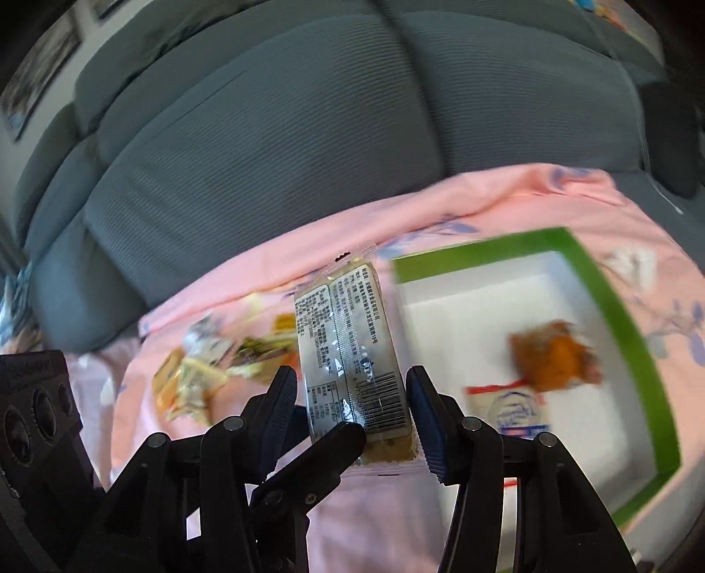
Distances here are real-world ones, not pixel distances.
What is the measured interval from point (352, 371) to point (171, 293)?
489 mm

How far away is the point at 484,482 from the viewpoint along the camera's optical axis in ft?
0.168

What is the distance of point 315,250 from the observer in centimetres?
37.7

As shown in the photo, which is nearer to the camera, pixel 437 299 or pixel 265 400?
pixel 265 400

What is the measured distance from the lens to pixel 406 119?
34.3 cm

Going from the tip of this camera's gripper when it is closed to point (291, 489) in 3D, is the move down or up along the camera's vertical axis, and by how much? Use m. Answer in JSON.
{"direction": "down", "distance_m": 0.024}

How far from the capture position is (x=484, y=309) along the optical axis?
260mm

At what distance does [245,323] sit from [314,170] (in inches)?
9.42

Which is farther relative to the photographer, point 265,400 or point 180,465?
point 265,400

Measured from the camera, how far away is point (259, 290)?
1.289 ft

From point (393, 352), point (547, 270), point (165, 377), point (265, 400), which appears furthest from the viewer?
point (165, 377)

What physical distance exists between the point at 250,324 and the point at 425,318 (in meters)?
0.234

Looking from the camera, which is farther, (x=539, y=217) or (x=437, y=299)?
(x=539, y=217)

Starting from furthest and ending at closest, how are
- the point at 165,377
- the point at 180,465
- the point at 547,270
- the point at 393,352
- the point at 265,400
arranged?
the point at 165,377, the point at 547,270, the point at 393,352, the point at 265,400, the point at 180,465

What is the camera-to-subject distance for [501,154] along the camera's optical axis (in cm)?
35.8

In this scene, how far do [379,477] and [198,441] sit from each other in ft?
0.575

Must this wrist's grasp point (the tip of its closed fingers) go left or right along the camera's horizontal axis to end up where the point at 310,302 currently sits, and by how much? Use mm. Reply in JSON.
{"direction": "left", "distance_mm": 22}

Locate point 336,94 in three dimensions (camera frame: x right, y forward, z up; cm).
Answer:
(-1.9, 29.6, 28.5)

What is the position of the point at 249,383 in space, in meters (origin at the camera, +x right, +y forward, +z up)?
(-0.121, 0.299, -0.097)

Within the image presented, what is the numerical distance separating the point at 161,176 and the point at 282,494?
46.3 cm

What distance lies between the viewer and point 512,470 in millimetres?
61

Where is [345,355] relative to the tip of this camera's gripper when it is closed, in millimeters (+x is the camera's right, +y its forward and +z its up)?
(-3, -9, 13)

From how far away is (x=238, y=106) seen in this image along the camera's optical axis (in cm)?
29.2

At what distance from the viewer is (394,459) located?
0.097 metres

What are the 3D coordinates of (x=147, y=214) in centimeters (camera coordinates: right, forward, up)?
(-34.7, 35.2, 15.0)

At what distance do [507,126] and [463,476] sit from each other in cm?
48.6

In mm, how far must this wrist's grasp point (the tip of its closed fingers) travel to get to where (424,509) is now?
144
